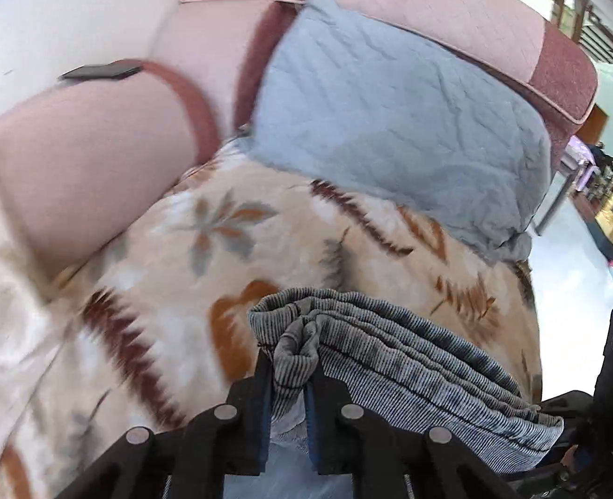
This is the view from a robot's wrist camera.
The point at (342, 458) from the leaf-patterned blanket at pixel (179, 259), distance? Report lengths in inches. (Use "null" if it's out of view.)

12.9 inches

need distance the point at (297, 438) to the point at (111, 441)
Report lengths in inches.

7.8 inches

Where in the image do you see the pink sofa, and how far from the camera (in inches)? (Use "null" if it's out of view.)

(104, 146), 12.1 inches

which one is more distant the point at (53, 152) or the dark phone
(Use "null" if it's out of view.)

The dark phone

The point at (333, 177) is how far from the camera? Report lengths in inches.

20.4 inches

